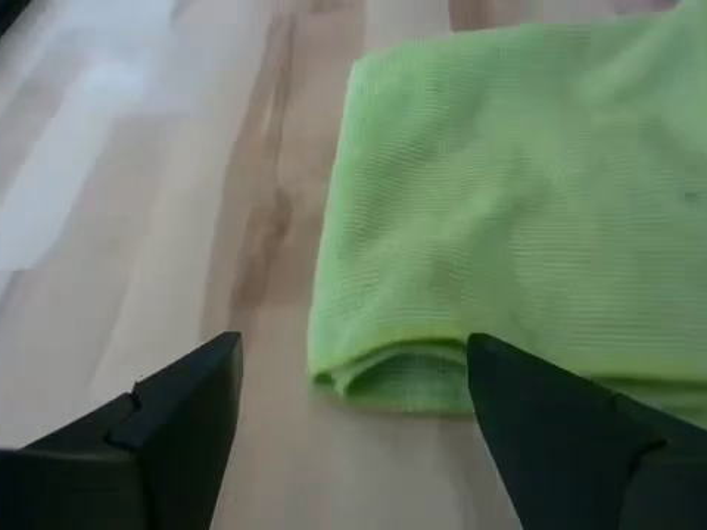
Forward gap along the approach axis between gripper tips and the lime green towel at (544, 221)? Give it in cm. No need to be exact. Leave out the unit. 4
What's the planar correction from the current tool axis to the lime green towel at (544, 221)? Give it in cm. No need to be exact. right by 6, then up by 2
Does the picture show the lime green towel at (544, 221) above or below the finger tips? above
